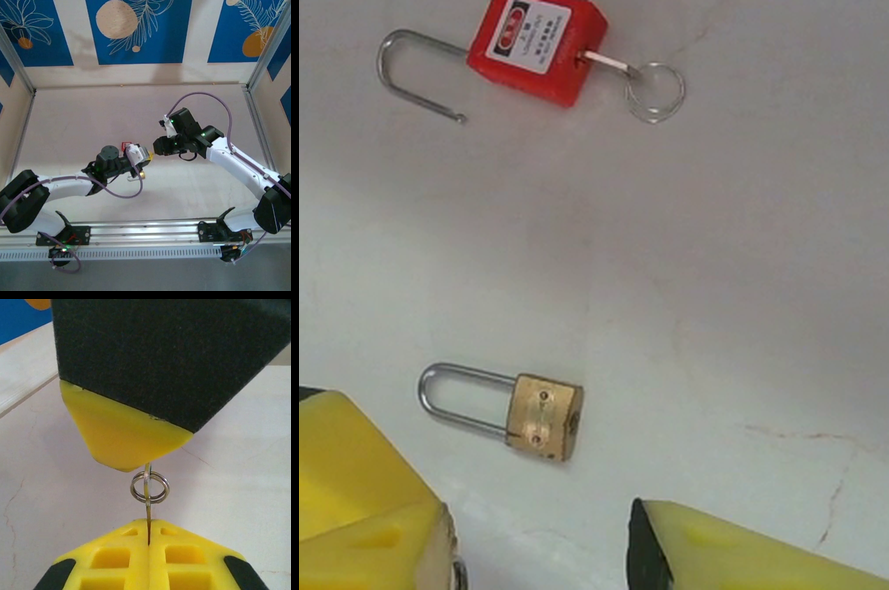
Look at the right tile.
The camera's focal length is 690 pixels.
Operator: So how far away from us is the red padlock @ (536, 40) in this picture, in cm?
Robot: Roughly 27.0 centimeters.
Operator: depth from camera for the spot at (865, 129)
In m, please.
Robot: Close to 0.248 meters.
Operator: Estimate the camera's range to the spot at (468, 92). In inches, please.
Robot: Maybe 11.9 inches.
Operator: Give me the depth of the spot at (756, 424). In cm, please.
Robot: 25.4 centimeters from the camera.
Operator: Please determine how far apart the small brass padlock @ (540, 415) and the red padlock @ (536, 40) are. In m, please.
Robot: My estimate is 0.147 meters.
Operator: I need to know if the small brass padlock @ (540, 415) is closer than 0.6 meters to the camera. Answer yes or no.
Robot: yes
